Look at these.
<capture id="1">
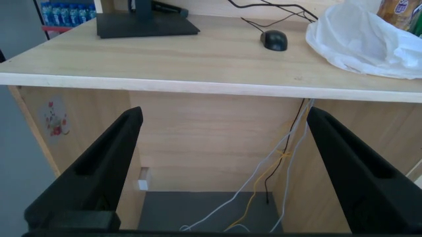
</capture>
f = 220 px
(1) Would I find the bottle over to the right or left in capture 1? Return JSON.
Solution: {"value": "left"}
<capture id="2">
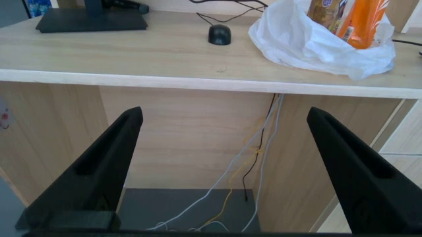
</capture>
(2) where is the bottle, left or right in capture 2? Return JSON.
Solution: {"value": "right"}
